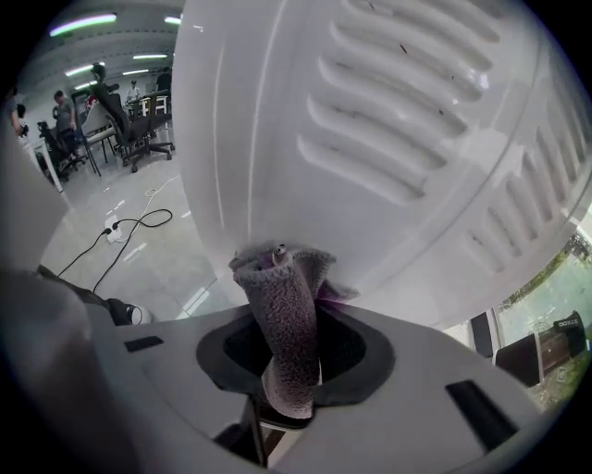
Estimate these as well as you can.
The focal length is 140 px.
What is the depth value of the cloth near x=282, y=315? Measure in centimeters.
The cloth near x=282, y=315 sits about 6.9 cm away.
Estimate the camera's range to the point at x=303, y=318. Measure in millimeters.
72 mm from the camera.
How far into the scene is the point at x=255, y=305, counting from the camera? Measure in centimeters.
It's roughly 7.2 cm from the lens.
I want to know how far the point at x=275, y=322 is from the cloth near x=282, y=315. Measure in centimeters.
About 0.7 cm, straight-line.
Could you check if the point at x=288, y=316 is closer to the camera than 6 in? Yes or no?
yes
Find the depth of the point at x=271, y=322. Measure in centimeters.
Estimated at 7.0 cm.
